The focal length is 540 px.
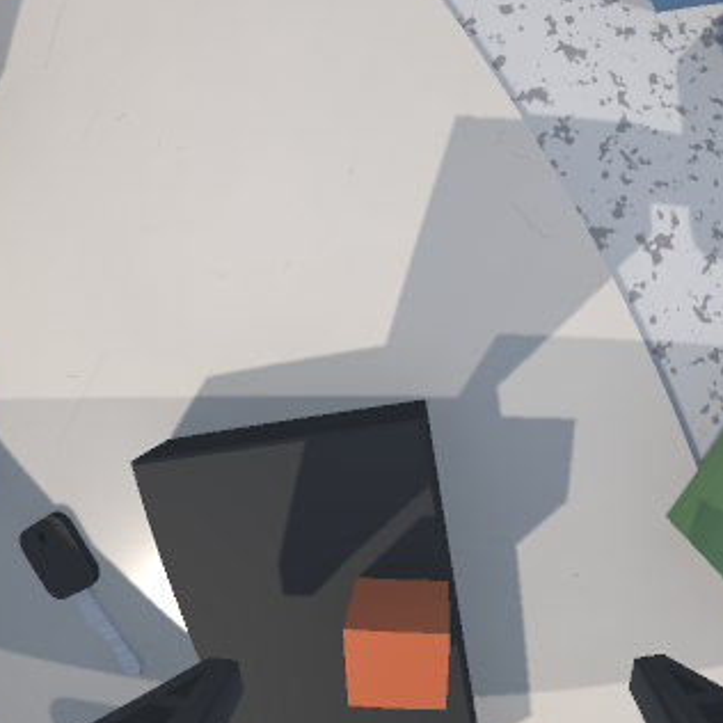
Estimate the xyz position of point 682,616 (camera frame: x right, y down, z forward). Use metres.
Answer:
(0.086, 0.068, 0.116)

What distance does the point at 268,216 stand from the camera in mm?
118

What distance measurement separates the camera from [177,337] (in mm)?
125

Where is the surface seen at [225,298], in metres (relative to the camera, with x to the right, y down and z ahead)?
(-0.031, -0.015, 0.122)

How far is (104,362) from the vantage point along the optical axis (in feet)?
0.42

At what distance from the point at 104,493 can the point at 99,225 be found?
0.227ft

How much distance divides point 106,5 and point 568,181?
13.0 cm

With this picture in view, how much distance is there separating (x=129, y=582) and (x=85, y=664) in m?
0.04

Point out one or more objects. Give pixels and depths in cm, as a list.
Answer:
- box (289, 582): 10.7 cm
- key (74, 580): 13.6 cm
- block (396, 644): 8.6 cm

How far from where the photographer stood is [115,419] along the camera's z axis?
13.0 centimetres

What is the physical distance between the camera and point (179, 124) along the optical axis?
0.12 m

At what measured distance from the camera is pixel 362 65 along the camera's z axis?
0.11m

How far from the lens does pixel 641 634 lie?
119 millimetres

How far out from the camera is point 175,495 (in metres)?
0.11

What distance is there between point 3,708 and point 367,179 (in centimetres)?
23.6
